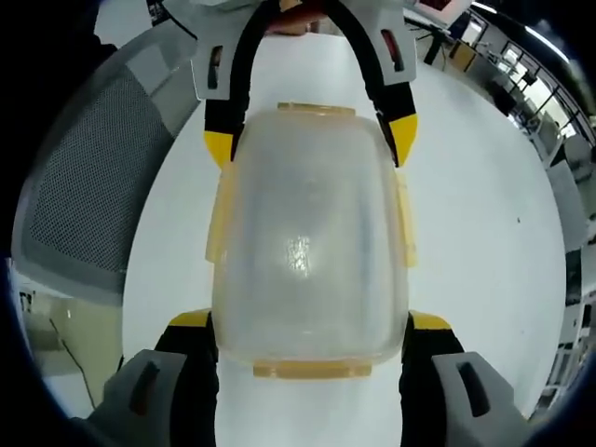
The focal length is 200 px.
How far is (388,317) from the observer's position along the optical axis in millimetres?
106

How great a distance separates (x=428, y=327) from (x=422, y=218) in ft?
0.477

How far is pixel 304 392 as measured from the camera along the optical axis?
5.22 inches

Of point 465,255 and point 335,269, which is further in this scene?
point 465,255

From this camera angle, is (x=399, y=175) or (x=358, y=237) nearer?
(x=358, y=237)

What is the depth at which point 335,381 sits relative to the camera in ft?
0.450

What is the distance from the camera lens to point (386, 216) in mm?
129

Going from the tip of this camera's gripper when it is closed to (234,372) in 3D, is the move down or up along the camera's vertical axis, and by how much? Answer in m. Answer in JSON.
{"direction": "down", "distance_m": 0.077}

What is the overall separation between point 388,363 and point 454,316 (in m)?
0.095

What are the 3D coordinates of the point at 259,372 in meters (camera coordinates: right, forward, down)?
(-0.028, 0.094, 0.088)

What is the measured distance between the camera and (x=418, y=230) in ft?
0.608

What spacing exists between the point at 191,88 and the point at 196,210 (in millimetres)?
251

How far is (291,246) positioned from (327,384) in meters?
0.134

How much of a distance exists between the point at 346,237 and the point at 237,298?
0.260 feet

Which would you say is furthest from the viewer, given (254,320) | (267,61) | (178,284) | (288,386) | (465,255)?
(267,61)

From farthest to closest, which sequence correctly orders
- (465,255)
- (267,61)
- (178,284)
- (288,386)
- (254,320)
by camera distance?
(267,61) → (465,255) → (178,284) → (288,386) → (254,320)

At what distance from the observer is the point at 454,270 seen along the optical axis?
17.4 centimetres

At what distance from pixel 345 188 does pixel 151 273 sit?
8.05 inches

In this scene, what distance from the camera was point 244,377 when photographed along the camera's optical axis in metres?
0.134

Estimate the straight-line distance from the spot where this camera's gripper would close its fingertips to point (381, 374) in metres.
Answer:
0.107

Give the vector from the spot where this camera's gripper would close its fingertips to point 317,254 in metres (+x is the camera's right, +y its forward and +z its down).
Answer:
(-0.004, -0.007, -0.038)

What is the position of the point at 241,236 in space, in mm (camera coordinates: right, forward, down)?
(-41, 122, 6)

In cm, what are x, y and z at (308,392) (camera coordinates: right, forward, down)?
(0.3, 13.3, 15.1)

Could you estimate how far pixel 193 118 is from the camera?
0.722 ft

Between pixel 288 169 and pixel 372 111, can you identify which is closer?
pixel 288 169

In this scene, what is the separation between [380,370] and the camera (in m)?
0.141

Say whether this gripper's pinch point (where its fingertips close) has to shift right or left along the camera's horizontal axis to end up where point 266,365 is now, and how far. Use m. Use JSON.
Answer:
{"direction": "left", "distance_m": 0.034}
